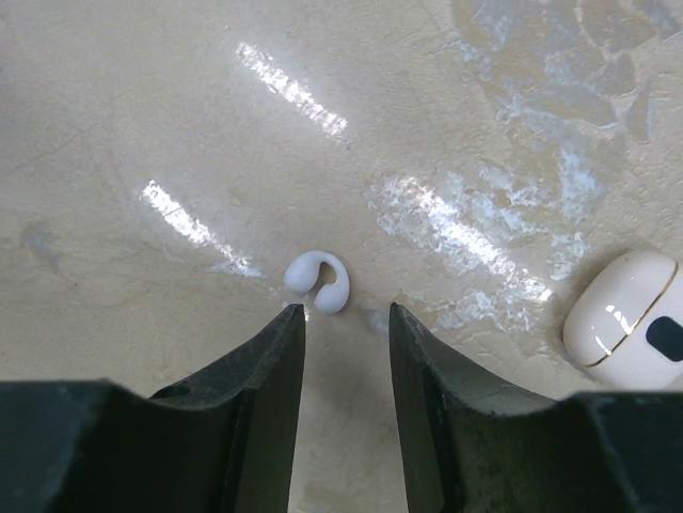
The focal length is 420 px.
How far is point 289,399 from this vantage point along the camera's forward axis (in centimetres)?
10.8

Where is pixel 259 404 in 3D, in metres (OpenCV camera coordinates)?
(-0.016, 0.025, 0.073)

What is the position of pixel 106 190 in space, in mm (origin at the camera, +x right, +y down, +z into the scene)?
(-109, -32, 186)

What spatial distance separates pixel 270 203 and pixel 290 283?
36 mm

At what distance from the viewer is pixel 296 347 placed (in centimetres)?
11.9

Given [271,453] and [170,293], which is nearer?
[271,453]

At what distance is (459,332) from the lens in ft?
0.594

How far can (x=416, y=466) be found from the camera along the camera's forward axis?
85 millimetres

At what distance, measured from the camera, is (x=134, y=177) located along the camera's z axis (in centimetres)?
18.5

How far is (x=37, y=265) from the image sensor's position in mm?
190

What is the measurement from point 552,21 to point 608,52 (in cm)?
2.6

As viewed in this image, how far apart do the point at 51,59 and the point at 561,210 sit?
231mm

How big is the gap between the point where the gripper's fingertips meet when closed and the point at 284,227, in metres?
0.054

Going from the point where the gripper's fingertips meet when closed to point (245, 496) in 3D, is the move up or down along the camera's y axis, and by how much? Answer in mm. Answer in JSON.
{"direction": "down", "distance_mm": 22}

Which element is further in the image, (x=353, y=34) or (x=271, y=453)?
(x=353, y=34)

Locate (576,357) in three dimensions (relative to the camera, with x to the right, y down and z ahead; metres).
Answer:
(0.090, 0.037, 0.165)

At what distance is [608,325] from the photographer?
156 mm

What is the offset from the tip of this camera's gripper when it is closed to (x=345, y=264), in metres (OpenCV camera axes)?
(-0.001, -0.017, 0.033)

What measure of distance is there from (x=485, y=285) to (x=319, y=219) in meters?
0.076

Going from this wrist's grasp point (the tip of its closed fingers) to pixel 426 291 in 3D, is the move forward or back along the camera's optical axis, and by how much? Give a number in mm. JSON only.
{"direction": "forward", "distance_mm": 31}

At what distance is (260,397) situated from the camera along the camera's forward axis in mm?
75

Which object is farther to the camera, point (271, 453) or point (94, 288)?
point (94, 288)

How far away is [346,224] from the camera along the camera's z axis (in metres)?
0.181

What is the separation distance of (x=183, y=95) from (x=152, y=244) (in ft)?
0.218

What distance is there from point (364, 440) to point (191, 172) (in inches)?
5.55
